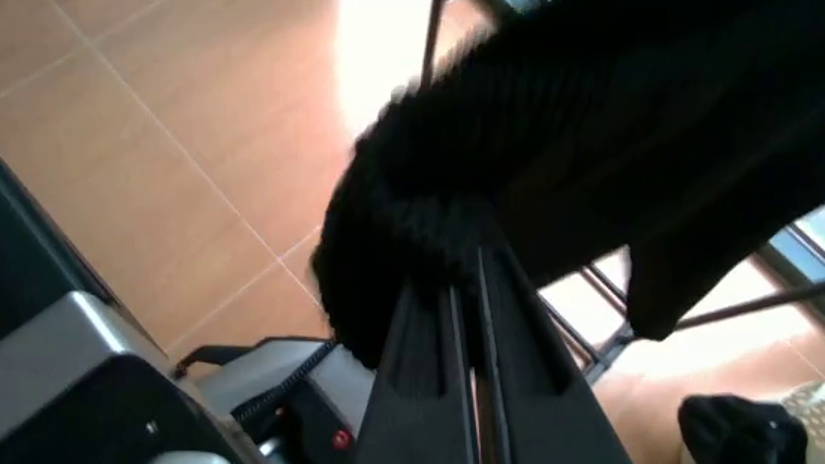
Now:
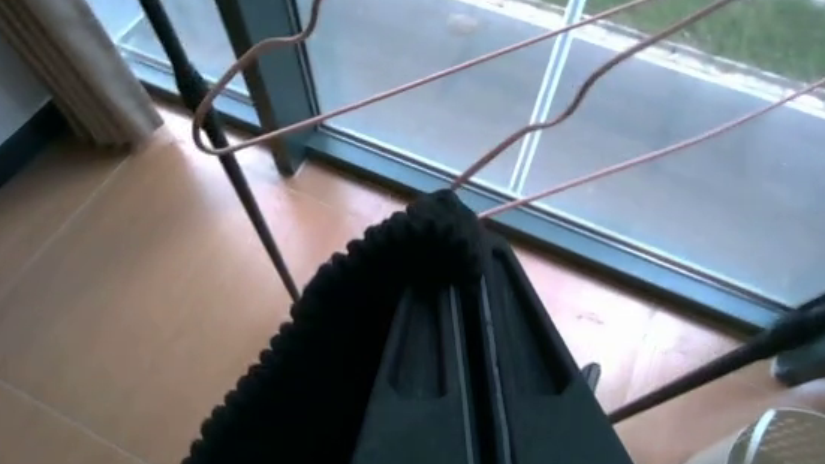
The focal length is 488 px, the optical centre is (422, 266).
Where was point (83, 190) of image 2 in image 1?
out of view
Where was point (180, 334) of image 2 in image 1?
[296, 107]
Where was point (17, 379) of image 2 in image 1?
[143, 94]
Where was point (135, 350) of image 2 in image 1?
[252, 107]
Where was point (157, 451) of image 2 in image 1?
[249, 201]
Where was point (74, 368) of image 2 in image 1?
[194, 103]
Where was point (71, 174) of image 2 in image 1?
out of view
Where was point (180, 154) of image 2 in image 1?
out of view
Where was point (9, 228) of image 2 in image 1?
out of view
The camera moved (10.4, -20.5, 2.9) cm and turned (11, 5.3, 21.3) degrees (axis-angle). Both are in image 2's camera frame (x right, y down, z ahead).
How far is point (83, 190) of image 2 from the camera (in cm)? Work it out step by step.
Same point in image 1: out of view, so can't triangulate
Depth by eye ≈ 166.5 cm
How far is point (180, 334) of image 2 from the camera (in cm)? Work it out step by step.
Same point in image 1: (296, 107)
Lens distortion: small
Corrected for the turn = (296, 107) rotated by (-11, -5.3, -21.3) degrees = (220, 264)
Disparity in y = 264 - 334 = -70 px
Pixels from centre = 264 - 266 = -2 px
Depth = (focal length · move down - pixels from centre · move ahead) / disparity = (488 · (-20.5) - (-2) · 2.9) / (-70) = (-10004 - (-5.8)) / (-70) = -9998.2 / (-70) = 142.8 cm
